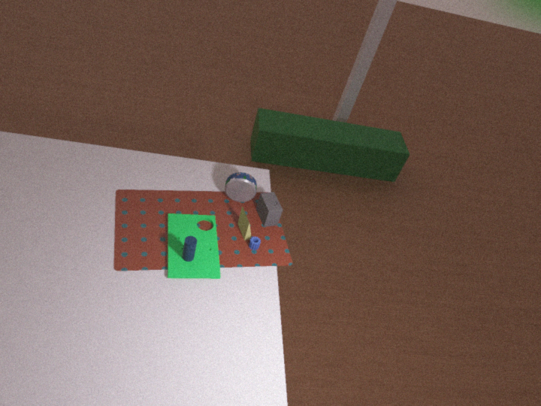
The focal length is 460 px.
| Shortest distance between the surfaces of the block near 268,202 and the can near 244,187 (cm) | 1.7 |
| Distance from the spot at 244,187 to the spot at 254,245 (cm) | 17.1 |
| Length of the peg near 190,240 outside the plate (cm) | 6.0 |
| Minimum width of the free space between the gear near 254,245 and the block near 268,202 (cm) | 6.4 |
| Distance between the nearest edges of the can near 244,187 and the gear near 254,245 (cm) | 13.4 |
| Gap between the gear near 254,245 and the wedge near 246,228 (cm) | 1.0 |
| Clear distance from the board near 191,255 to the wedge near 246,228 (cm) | 6.0 |
